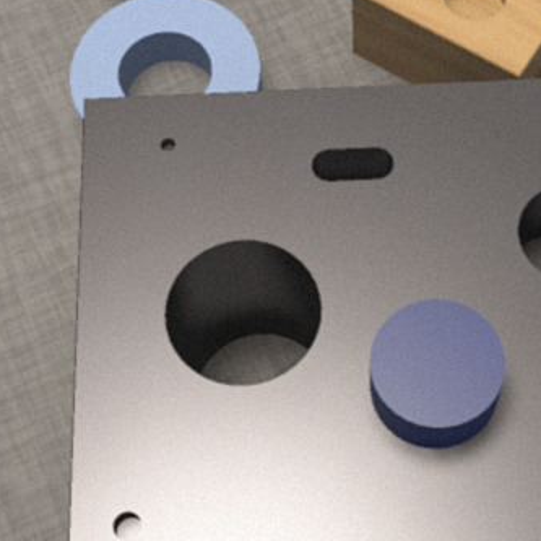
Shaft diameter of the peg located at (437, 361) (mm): 34
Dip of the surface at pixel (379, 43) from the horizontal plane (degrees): 90
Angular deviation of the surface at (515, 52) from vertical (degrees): 90
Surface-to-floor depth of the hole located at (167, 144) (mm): 5
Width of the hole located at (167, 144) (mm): 4
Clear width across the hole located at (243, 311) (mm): 43
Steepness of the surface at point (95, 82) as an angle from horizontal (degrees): 0
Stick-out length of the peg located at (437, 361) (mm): 19
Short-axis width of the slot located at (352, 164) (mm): 11
